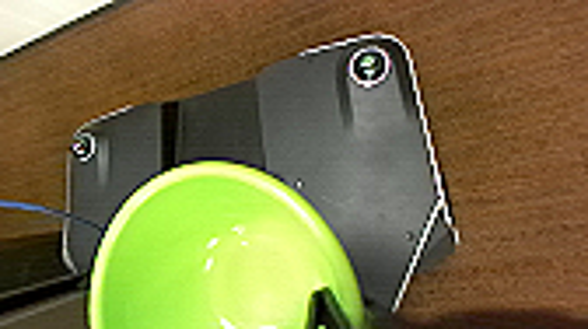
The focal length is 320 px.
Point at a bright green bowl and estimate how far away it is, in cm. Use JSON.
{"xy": [218, 253], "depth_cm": 17.1}
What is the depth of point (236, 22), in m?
0.778
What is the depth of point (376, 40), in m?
0.444
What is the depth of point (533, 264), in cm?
48.3
